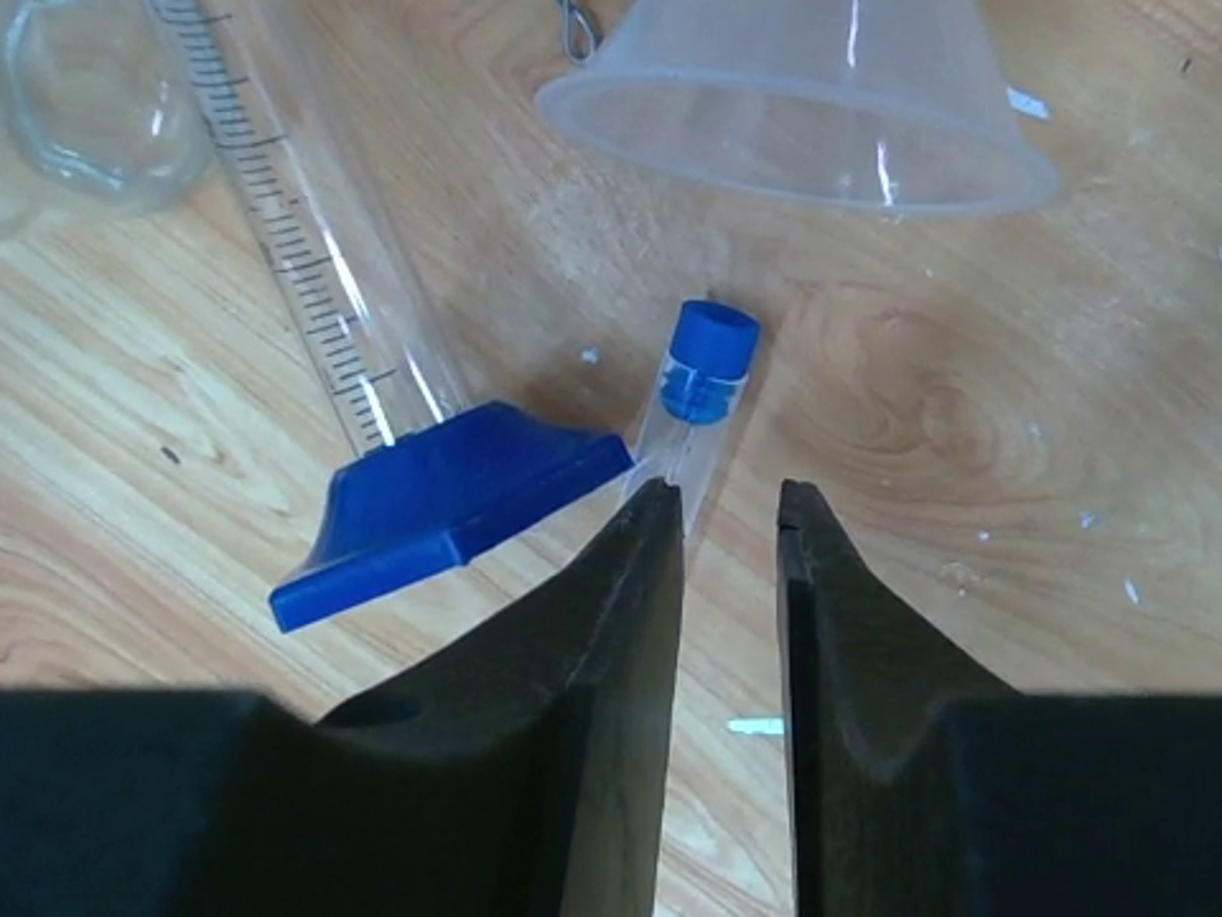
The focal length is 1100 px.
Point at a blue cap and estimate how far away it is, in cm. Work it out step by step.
Pixel: (719, 332)
Edges: (675, 327), (754, 353)
Size in pixels = sqrt((754 - 675)^2 + (353 - 327)^2) = 83 px
Actual size ≈ 1.3 cm
Distance = focal length * actual size / size in pixels = 1100 * 1.3 / 83 = 17.2 cm
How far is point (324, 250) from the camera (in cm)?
17.1
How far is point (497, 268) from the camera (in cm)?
18.0
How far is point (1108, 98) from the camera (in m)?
0.157
